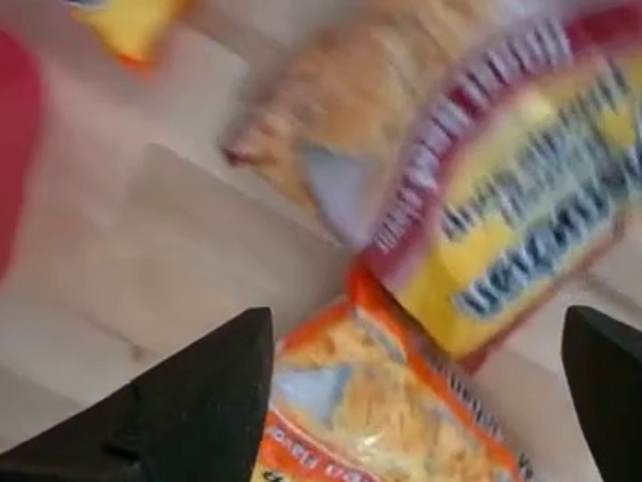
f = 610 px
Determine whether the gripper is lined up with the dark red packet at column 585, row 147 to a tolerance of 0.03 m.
No.
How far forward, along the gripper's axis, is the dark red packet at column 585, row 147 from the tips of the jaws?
Approximately 7.4 cm.
